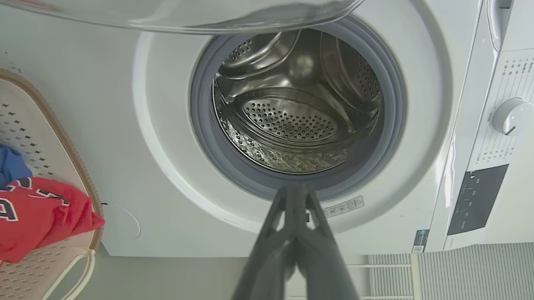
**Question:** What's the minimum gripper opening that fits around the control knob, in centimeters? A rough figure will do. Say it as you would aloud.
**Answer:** five centimetres

